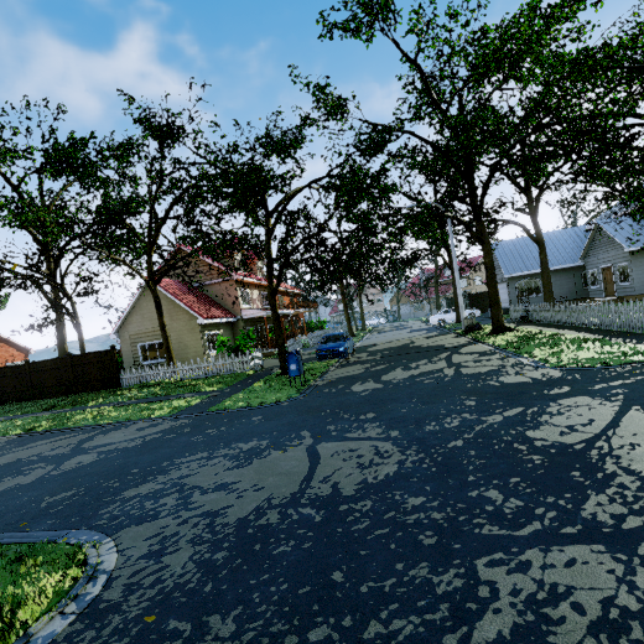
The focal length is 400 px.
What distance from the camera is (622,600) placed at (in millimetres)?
2731

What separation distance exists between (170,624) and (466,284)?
7869 centimetres

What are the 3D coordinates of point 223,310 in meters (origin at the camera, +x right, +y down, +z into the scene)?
(-7.33, -0.79, 28.95)

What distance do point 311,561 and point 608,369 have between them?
9.20 m

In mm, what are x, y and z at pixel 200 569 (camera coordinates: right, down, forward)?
(-1193, 2416, 3698)

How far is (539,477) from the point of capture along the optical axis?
15.4 ft

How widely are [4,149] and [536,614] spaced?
120 ft

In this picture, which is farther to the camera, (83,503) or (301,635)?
(83,503)

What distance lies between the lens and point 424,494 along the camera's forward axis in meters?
4.63

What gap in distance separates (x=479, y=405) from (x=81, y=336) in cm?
3427

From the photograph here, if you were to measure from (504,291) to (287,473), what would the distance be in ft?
118

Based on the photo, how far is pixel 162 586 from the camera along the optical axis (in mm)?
3497

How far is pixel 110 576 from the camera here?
376 centimetres

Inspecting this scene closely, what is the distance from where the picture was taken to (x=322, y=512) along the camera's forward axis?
4528 millimetres

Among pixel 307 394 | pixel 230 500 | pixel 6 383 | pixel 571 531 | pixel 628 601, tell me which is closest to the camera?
pixel 628 601

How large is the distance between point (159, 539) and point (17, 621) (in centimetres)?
140

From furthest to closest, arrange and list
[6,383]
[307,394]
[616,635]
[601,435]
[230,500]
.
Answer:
1. [6,383]
2. [307,394]
3. [601,435]
4. [230,500]
5. [616,635]

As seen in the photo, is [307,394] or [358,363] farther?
[358,363]

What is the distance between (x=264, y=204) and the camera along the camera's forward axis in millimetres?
17728

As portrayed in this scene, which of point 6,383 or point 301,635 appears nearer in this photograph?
point 301,635

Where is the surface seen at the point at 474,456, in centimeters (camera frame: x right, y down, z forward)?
(211, 189, 557)

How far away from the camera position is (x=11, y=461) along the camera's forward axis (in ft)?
30.4

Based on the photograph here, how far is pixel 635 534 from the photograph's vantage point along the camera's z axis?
3.42 m
